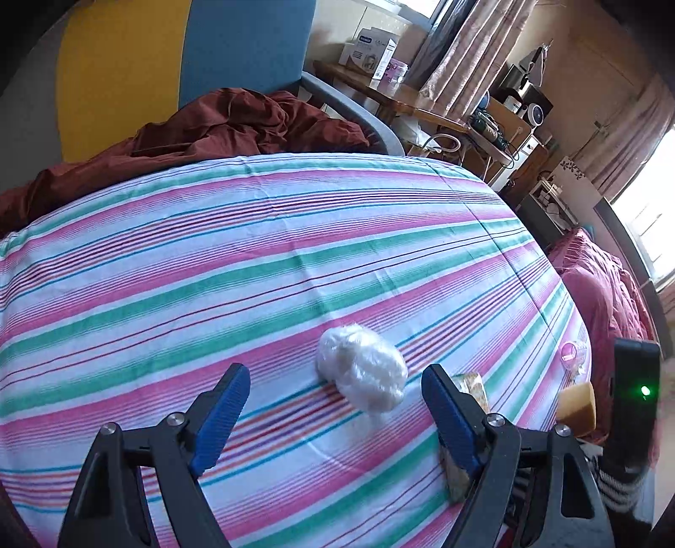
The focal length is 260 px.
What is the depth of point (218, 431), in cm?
8.0
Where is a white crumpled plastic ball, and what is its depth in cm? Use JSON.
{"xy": [363, 373], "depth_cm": 15.0}
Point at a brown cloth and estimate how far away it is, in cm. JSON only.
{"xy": [203, 131], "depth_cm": 29.6}
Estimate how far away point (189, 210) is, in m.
0.206
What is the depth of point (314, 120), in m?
0.442
